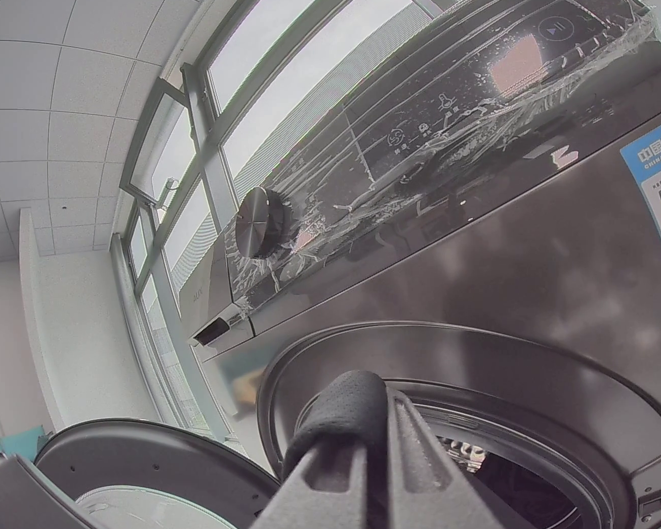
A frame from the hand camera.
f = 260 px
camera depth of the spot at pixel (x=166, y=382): 305.8 cm
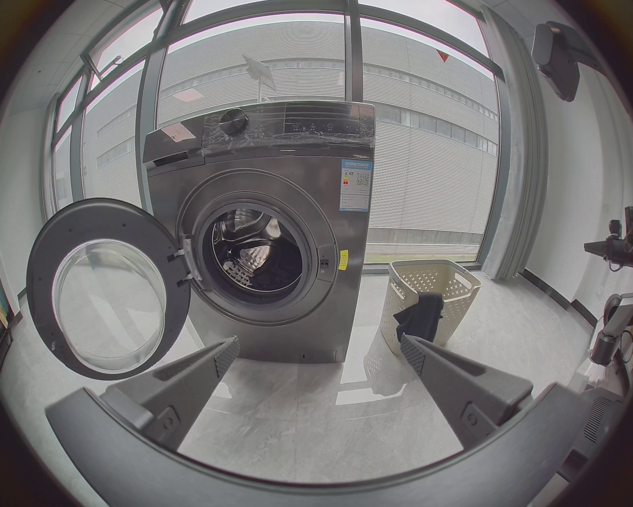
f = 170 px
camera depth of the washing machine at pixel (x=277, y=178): 34.2 cm
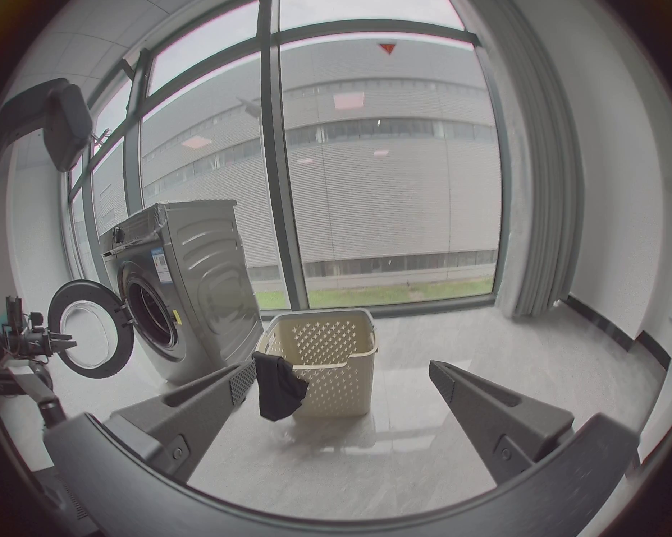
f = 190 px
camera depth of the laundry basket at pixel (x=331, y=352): 76.5 cm
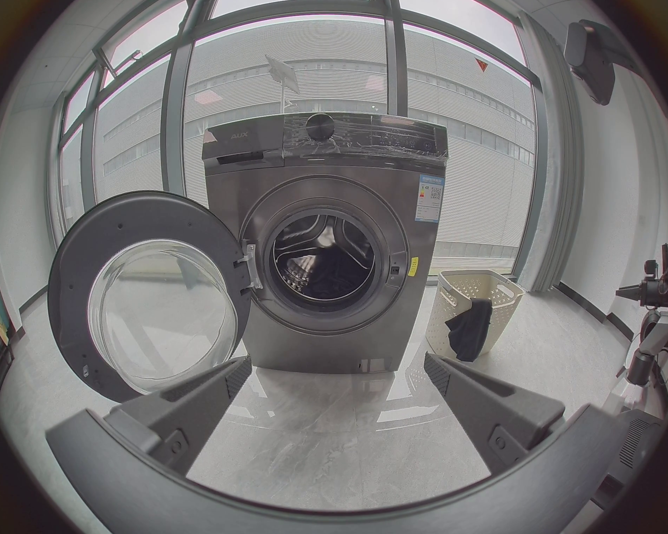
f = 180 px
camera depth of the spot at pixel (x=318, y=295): 62.1 cm
